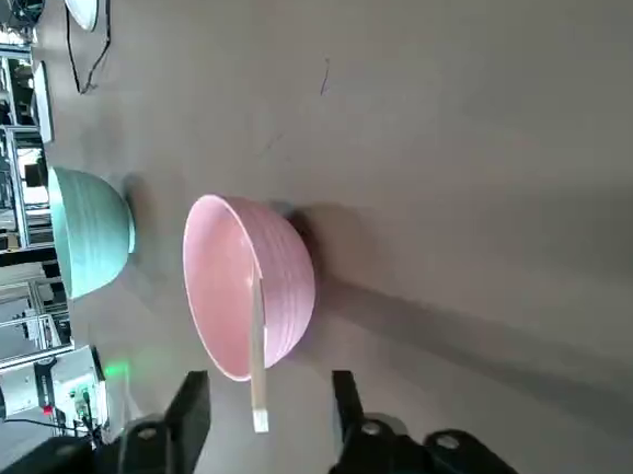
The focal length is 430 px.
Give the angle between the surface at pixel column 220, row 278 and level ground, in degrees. Around 64 deg.
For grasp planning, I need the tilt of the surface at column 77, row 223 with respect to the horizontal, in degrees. Around 80 deg.
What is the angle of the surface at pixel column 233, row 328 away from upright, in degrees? Around 22 deg.
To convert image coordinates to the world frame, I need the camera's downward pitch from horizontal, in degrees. Around 37 deg.
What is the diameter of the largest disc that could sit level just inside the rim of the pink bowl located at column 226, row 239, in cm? Around 11.4 cm.
